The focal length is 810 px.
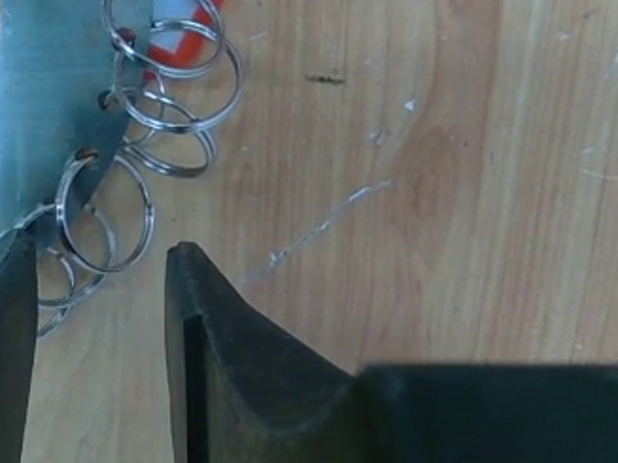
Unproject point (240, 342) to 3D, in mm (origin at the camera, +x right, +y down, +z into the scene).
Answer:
(-8, 13, 94)

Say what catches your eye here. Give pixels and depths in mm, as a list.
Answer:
- worktop (566, 85): 167 mm

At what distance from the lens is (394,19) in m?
0.155

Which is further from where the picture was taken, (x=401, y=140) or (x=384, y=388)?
(x=401, y=140)

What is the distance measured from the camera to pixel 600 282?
18.5cm

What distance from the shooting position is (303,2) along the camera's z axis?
15.0 centimetres

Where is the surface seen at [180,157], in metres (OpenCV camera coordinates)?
(-0.025, -0.014, 0.156)

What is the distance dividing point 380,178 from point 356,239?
0.044 ft

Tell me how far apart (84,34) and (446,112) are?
71 millimetres

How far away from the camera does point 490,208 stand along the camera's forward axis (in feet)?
0.570

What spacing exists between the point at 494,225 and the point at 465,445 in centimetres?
14.4

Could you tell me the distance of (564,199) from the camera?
0.176m

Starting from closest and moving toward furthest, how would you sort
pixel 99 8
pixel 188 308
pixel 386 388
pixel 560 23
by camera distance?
1. pixel 386 388
2. pixel 188 308
3. pixel 99 8
4. pixel 560 23

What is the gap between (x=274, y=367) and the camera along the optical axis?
0.287 ft

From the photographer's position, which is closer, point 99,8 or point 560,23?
point 99,8

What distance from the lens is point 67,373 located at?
16.8cm

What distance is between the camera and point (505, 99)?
166 millimetres
